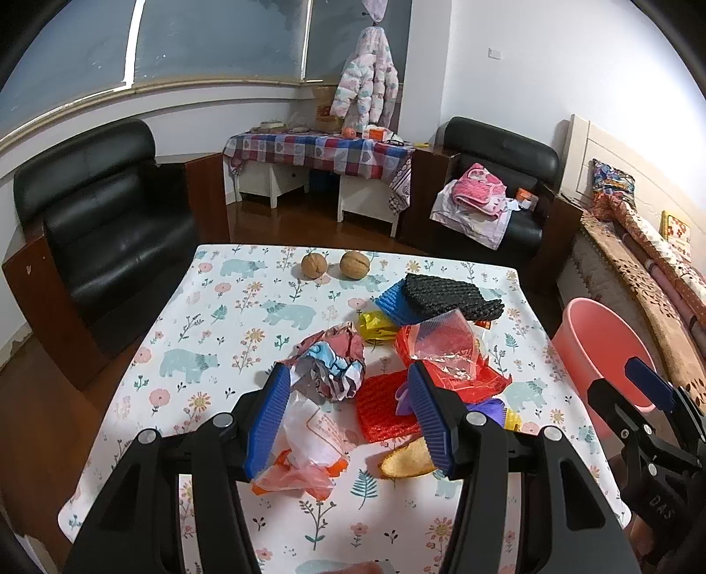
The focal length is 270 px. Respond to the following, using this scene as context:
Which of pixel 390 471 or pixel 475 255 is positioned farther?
pixel 475 255

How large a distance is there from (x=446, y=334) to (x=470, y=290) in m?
0.093

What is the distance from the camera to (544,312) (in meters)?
1.125

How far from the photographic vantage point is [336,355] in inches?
8.01

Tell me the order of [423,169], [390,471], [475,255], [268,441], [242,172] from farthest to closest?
[242,172]
[475,255]
[423,169]
[390,471]
[268,441]

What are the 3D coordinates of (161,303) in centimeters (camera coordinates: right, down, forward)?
(-71.3, 1.3, 84.5)

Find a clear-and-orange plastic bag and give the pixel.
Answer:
[309,455]

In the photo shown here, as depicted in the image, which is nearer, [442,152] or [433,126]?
[442,152]

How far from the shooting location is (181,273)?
34.83 inches

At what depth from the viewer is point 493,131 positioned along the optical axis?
134.9cm

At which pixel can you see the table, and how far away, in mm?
(229, 309), 301 mm

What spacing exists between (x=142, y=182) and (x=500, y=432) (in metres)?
1.434

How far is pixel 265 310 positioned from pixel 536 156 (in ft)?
6.097

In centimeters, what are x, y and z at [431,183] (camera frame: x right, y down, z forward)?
(40.2, -57.6, 122.9)

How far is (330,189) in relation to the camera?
2.037m

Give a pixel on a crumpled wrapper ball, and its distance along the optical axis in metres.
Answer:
(333, 364), 0.197 metres

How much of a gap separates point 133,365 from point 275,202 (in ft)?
5.881

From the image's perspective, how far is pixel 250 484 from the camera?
0.157 m

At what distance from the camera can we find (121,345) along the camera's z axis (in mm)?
729

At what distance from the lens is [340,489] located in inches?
6.48

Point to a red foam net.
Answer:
[386, 411]
